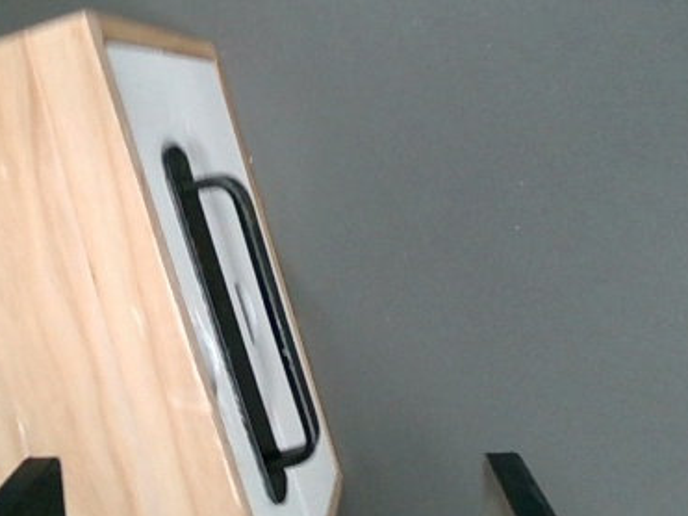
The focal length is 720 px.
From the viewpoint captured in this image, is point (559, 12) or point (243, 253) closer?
point (243, 253)

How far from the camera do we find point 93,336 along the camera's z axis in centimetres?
34.1

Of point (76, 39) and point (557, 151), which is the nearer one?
point (76, 39)

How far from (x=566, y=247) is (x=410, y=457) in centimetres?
20.1

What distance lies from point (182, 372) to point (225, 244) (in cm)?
9.7

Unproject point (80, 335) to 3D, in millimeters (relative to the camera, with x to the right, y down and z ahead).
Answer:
(-126, 37, 342)

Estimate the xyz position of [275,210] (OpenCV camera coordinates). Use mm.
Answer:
(-52, -36, 537)

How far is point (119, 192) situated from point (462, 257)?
0.922 ft

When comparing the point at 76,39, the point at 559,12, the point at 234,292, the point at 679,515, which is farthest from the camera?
the point at 679,515

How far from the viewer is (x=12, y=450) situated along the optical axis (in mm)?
360

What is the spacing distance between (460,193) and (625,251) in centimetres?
12.4

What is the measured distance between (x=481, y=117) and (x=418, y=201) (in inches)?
2.91

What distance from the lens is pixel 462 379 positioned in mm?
551

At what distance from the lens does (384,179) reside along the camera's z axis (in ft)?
1.719

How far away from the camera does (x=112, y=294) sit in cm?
33.5

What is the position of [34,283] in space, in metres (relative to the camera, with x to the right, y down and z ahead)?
(-0.148, 0.012, 0.339)

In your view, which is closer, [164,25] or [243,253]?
[243,253]

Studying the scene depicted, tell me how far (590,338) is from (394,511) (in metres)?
0.206

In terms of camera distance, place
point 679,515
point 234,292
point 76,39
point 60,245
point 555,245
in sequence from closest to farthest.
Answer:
point 76,39 < point 60,245 < point 234,292 < point 555,245 < point 679,515

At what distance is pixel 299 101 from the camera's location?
51.8 centimetres

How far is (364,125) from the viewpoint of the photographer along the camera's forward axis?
517 mm

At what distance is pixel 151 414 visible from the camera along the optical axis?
0.346 metres

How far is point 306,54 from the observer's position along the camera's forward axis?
0.510m
